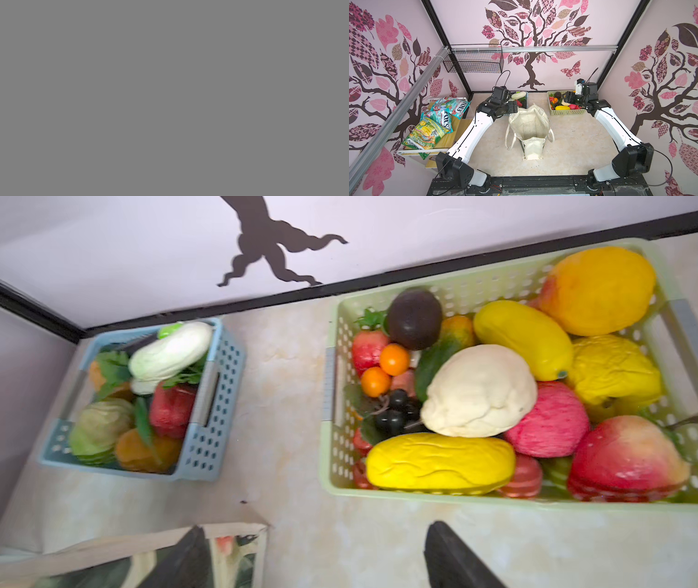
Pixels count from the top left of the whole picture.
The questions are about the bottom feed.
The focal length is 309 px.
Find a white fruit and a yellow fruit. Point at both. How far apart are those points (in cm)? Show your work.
White fruit: pixel (477, 390), depth ~ 23.6 cm
Yellow fruit: pixel (442, 461), depth ~ 25.6 cm
Difference in the image plane ~ 6.0 cm
Depth difference = 25.6 - 23.6 = 2.0 cm
Distance = sqrt(difference in the image plane**2 + depth difference**2) = sqrt(6.0**2 + 2.0**2) = 6.3 cm
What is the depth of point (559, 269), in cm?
27.0
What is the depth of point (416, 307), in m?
0.315
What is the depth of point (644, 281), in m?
0.240
